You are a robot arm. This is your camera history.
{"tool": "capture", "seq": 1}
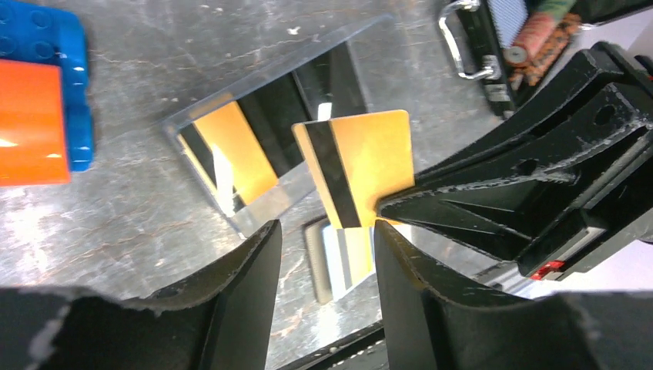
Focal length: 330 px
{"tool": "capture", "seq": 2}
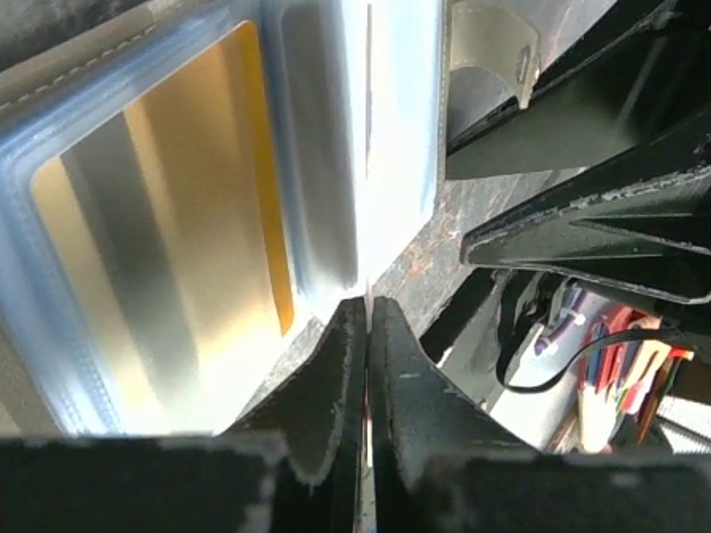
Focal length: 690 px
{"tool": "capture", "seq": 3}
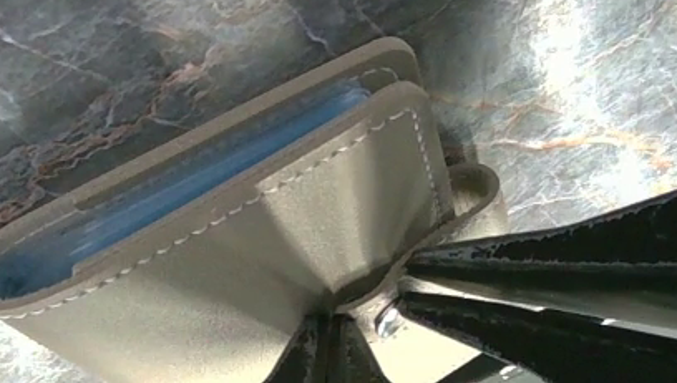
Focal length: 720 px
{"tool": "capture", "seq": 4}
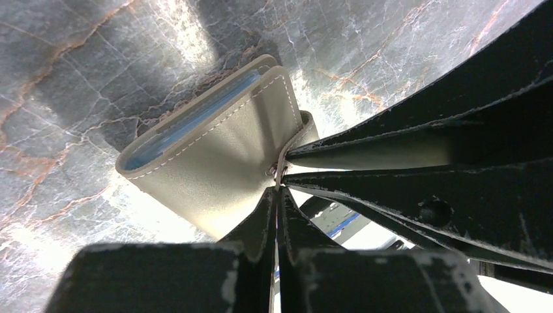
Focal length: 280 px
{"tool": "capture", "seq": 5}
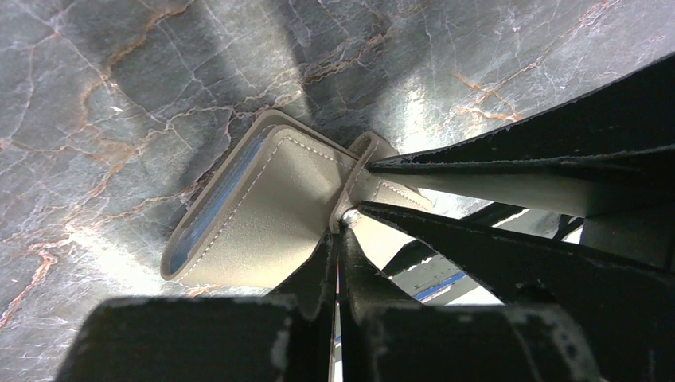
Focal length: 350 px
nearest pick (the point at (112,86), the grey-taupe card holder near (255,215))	The point at (112,86)
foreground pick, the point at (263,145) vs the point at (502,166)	The point at (502,166)
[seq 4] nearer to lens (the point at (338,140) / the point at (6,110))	The point at (6,110)
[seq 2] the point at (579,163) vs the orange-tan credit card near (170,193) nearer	The orange-tan credit card near (170,193)
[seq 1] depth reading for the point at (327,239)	13.7 inches
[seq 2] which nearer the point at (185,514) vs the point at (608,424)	The point at (185,514)
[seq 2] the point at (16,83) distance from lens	4.0 inches
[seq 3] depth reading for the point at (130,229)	4.3 inches
